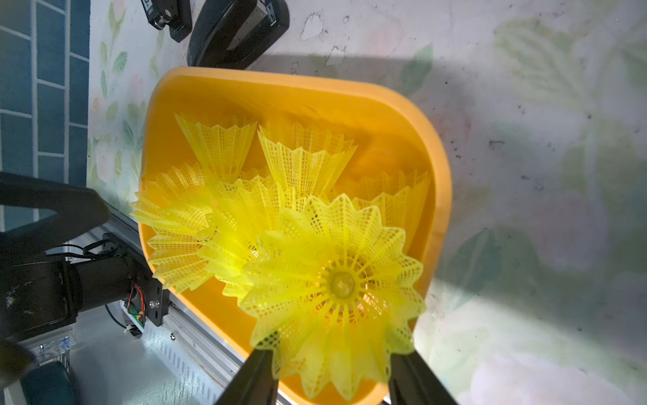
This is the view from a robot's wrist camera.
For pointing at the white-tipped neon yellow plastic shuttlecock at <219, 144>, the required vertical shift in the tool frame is up.
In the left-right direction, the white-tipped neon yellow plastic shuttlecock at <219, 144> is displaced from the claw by 9.2 centimetres to the left.
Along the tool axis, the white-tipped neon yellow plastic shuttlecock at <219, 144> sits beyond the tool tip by 13.2 centimetres.
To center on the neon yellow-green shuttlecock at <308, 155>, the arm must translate left.
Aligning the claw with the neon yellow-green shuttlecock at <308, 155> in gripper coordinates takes 1.1 centimetres to the left and 5.2 centimetres up.
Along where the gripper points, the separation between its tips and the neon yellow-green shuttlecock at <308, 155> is 7.6 centimetres.
